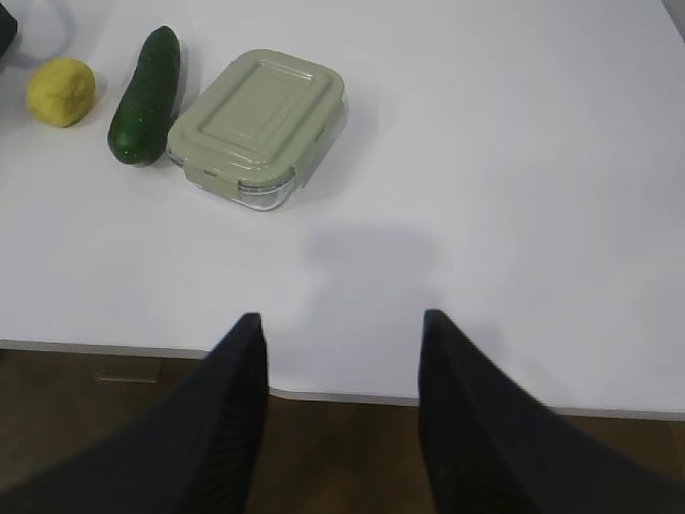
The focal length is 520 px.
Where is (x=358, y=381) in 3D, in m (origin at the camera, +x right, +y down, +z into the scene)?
(0.009, 0.096, 0.349)

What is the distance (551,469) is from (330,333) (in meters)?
0.310

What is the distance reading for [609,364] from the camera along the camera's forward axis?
36.0 cm

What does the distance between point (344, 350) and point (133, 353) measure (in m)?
0.148

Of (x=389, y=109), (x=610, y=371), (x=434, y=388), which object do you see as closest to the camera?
(x=434, y=388)

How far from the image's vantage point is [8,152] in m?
0.461

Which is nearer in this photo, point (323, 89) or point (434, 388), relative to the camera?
point (434, 388)

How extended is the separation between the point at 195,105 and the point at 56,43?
0.817 feet

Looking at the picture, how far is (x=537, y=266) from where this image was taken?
1.326 feet

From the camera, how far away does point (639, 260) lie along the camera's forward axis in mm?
409

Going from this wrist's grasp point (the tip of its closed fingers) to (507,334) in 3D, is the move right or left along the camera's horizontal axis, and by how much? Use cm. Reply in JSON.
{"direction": "right", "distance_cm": 11.6}

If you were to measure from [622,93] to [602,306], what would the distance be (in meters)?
0.252

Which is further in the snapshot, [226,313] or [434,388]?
[226,313]

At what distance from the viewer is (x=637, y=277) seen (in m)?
0.400

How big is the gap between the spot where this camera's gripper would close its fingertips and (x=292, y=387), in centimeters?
23.9

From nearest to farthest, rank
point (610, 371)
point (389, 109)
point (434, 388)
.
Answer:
point (434, 388)
point (610, 371)
point (389, 109)

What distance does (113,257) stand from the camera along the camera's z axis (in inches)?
15.81

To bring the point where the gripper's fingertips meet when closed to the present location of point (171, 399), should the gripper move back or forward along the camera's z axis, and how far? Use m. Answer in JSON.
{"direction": "back", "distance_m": 0.037}

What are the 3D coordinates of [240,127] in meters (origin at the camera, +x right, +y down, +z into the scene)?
(-0.080, -0.083, 0.400)

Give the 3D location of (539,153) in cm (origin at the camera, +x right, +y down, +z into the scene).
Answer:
(17.5, -7.5, 47.3)

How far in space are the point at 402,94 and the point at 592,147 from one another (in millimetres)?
181

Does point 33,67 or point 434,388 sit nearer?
point 434,388

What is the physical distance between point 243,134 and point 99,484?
1.162 ft

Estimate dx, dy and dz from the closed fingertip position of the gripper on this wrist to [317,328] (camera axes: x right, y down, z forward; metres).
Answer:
(-0.018, 0.039, 0.250)

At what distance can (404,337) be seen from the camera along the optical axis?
1.207 feet

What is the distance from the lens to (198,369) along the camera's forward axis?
0.305ft

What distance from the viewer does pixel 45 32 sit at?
1.841 feet
